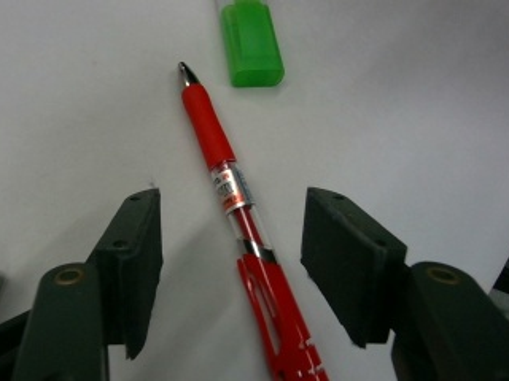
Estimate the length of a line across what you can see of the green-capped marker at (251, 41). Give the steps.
True span: about 2.2 cm
Opposite edges: (226, 46), (275, 38)
Span in the image = sqrt((275 - 226)^2 + (46 - 38)^2) = 50 px
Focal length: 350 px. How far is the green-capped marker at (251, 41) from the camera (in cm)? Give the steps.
Depth = focal length * true span / span in the image = 350 * 2.2 / 50 = 15.4 cm
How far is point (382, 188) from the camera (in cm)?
14.7
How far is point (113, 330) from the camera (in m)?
0.07
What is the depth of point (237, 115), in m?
0.16
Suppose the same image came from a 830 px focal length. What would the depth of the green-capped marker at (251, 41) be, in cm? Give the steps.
Depth = focal length * true span / span in the image = 830 * 2.2 / 50 = 36.5 cm
